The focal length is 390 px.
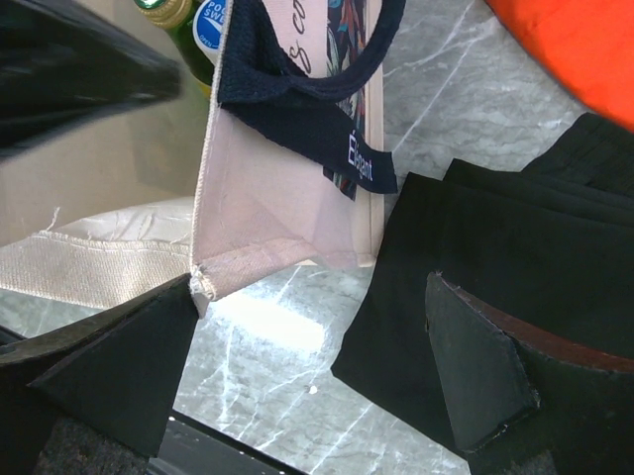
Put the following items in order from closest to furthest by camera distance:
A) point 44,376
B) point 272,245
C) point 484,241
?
point 44,376 < point 272,245 < point 484,241

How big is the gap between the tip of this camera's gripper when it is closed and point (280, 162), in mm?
49

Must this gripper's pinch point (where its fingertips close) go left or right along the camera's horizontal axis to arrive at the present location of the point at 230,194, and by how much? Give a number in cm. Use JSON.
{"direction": "left", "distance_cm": 2.5}

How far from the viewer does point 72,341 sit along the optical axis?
0.274 ft

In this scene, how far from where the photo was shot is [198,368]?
1.254ft

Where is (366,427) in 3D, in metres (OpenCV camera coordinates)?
(0.036, 0.168, 0.339)

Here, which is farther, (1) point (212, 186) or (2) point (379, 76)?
(2) point (379, 76)

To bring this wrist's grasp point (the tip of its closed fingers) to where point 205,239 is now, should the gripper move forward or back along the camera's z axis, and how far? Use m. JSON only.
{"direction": "back", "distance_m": 0.031}

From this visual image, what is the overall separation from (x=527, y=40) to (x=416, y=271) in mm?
212

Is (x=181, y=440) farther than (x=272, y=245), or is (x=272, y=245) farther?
(x=181, y=440)

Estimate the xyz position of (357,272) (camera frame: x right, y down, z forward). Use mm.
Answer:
(29, 33, 351)

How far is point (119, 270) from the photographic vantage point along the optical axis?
0.16 meters

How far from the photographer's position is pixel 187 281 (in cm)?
13.8

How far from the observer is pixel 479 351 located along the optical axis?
9.2 cm

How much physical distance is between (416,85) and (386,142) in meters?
0.06

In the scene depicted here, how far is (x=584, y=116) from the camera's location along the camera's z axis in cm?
27.7

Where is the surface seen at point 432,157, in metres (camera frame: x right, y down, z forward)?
(0.095, -0.069, 0.344)

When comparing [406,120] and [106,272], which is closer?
[106,272]

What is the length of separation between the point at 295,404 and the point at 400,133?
0.27 m

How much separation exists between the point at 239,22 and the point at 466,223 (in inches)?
9.55

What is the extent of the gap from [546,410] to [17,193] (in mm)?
211

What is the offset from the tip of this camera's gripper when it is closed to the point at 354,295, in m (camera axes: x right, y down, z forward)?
(0.032, 0.035, 0.201)

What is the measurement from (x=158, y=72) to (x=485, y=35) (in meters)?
0.32

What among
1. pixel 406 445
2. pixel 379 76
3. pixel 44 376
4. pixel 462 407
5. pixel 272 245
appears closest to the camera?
pixel 44 376

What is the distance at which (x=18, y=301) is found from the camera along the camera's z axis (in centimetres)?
44.3

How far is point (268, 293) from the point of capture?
37.0cm

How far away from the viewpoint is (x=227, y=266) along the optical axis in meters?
0.12
